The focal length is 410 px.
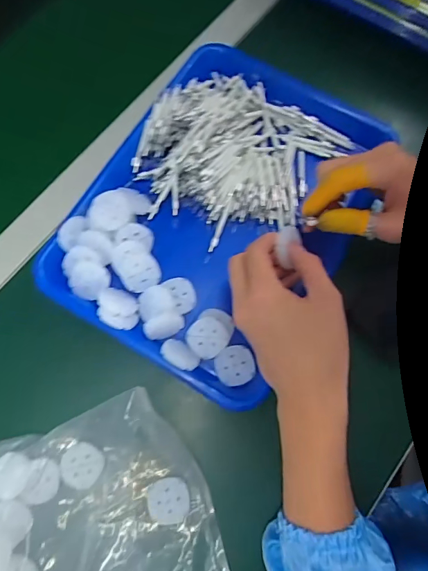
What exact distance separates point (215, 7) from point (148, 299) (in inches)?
38.50

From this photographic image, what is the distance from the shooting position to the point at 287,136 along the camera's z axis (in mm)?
439

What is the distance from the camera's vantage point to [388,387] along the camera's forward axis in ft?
1.317

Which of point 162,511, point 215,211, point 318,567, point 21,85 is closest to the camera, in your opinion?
point 318,567

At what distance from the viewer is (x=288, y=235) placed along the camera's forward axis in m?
0.357

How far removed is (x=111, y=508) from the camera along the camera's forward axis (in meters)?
0.357

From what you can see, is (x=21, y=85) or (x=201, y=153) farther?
(x=21, y=85)

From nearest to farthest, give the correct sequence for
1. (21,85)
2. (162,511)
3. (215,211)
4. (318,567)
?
(318,567) → (162,511) → (215,211) → (21,85)

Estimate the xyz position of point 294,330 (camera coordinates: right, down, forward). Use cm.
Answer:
(6.1, 3.4, 30.5)

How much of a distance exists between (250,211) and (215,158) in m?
0.064

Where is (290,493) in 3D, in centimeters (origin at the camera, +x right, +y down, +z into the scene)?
(5.8, 15.7, 30.8)

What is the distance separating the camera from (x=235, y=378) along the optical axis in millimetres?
375

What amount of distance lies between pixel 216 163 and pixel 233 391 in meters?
0.219

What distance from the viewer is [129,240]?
39.4 centimetres

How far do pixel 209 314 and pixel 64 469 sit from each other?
0.183 metres

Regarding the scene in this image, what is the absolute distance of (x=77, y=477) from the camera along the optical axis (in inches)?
13.78

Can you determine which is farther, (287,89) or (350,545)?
(287,89)

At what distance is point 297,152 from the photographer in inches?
17.25

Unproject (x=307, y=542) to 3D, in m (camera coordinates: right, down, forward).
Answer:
(0.066, 0.183, 0.290)

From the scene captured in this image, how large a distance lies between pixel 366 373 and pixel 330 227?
160 millimetres

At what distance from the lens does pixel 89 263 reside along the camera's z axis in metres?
0.385

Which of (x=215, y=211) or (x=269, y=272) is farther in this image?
(x=215, y=211)

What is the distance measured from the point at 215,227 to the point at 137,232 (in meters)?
0.077
